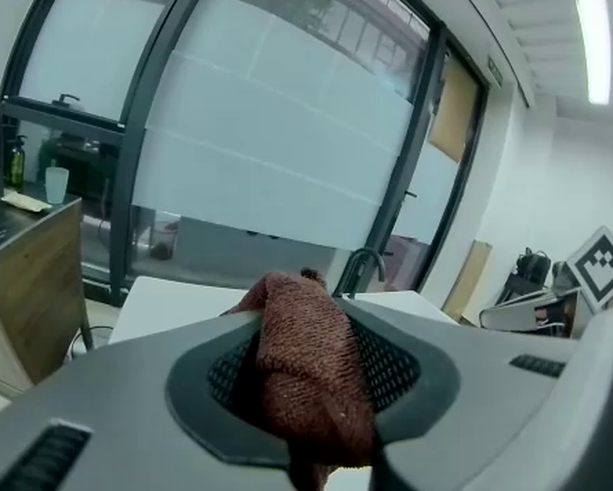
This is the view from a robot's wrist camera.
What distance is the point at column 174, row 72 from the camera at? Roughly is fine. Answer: 661 millimeters.
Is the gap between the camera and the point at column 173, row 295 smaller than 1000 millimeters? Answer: Yes.
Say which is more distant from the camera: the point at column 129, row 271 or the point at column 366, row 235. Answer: The point at column 366, row 235.
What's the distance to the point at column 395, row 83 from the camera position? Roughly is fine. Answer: 1082 millimeters.
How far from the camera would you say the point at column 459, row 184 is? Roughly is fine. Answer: 1704 millimeters.
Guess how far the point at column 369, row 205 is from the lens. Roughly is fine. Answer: 1419 millimeters.
